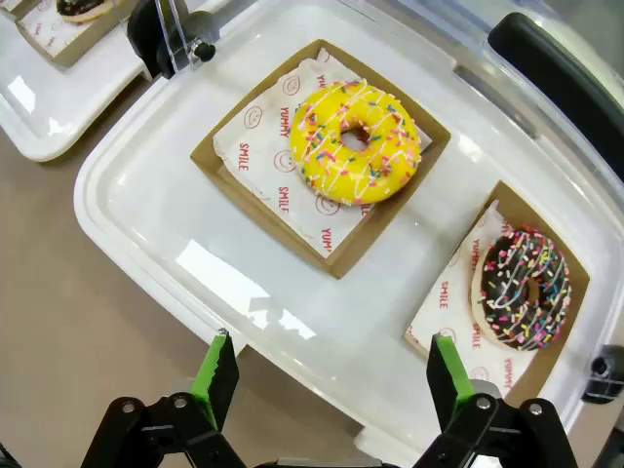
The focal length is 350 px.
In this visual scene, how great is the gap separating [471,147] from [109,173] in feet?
0.961

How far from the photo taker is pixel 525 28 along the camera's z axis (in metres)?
0.067

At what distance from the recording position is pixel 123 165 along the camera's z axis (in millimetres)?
236

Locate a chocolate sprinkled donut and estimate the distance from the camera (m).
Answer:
[524,287], 0.222 m

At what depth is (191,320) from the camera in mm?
215

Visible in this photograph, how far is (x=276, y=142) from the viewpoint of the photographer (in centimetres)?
25.8

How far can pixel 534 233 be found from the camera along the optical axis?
23.7cm

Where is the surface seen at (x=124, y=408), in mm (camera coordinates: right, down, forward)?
(-56, 49, 86)

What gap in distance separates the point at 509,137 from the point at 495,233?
103 mm

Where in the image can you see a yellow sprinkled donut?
(356, 143)

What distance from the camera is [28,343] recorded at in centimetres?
21.9

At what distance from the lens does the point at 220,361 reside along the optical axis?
0.119 m

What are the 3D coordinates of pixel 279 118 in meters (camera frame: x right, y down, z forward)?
(-0.026, -0.096, 0.261)

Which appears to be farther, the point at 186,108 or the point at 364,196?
the point at 186,108

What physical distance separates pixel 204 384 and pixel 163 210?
6.69 inches

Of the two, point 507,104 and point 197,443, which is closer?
point 197,443

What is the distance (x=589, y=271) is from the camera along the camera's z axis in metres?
0.269

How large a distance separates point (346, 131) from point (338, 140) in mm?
25

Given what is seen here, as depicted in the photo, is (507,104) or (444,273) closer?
(444,273)
